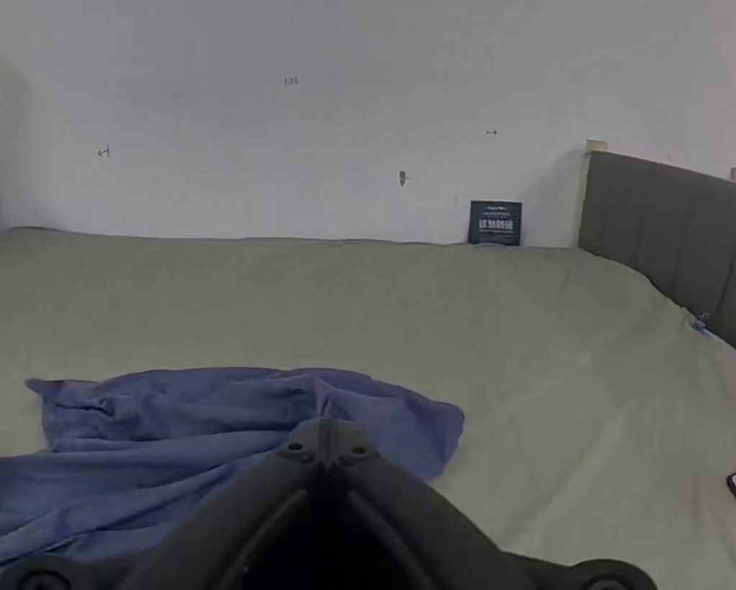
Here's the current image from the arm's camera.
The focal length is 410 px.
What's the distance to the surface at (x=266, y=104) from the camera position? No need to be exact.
about 108 centimetres
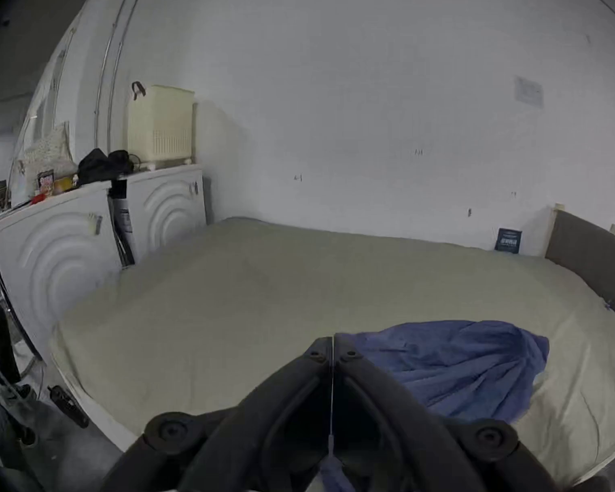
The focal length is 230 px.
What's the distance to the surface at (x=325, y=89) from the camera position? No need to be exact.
about 104 centimetres
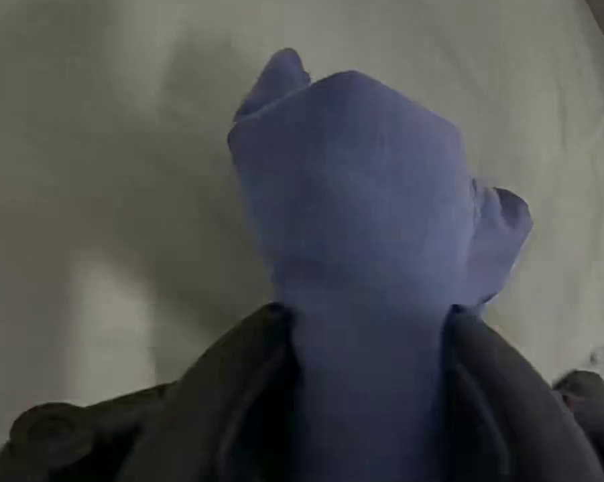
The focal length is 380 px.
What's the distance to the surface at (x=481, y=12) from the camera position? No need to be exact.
about 31 centimetres
